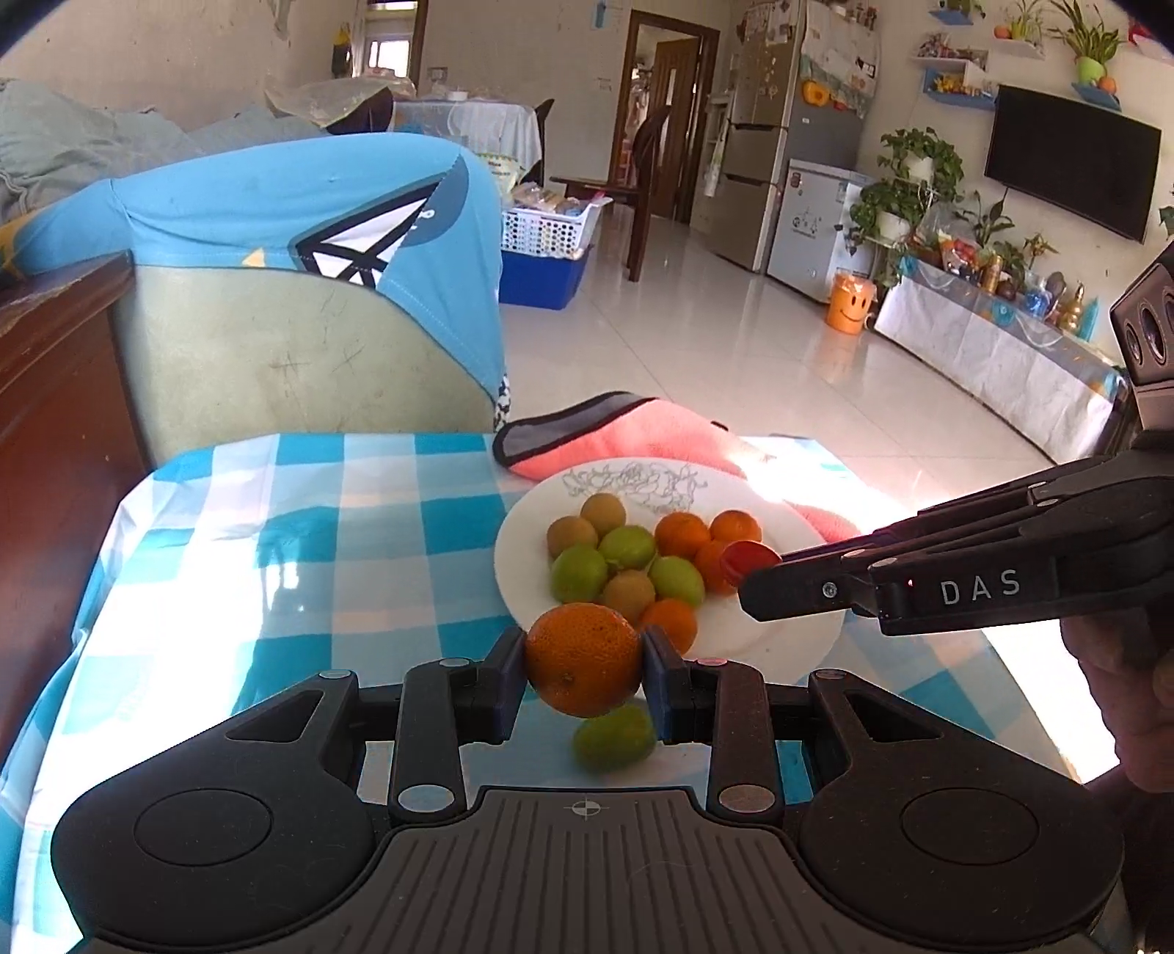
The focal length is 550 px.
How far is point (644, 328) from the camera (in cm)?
173.3
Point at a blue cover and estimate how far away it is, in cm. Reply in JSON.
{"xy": [393, 213], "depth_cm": 32.5}
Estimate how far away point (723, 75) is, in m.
3.143
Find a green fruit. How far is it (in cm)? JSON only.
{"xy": [674, 577], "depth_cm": 28.1}
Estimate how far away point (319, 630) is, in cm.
25.8
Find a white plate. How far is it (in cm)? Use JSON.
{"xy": [654, 488], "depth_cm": 37.6}
